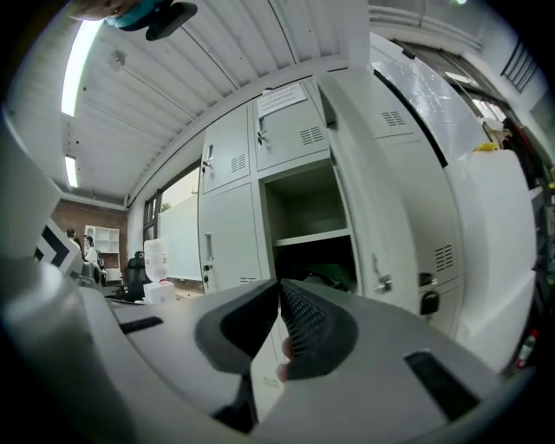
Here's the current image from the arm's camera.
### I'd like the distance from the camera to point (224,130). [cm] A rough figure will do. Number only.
56

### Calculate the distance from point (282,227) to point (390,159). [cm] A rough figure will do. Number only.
46

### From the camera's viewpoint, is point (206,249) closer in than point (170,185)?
Yes.

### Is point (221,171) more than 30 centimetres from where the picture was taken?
Yes.

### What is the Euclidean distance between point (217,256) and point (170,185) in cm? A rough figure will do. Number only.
286

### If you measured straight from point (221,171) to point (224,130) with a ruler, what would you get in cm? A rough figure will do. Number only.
25

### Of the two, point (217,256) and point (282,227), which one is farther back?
point (282,227)

